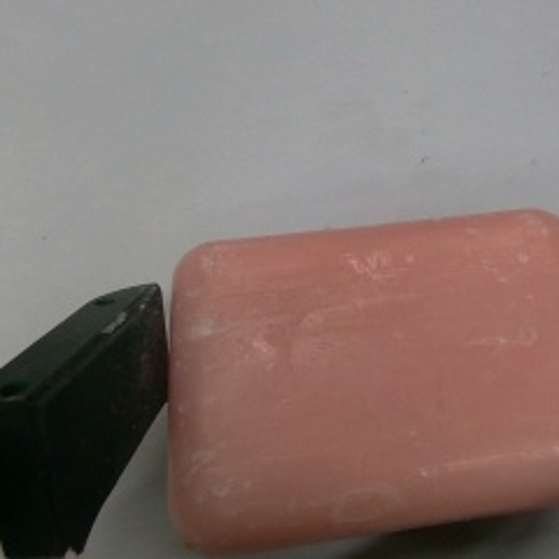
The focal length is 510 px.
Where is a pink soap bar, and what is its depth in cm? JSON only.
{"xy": [401, 390], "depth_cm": 7.0}
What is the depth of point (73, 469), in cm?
6.3
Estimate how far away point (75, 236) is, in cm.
12.3
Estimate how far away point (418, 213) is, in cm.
12.8
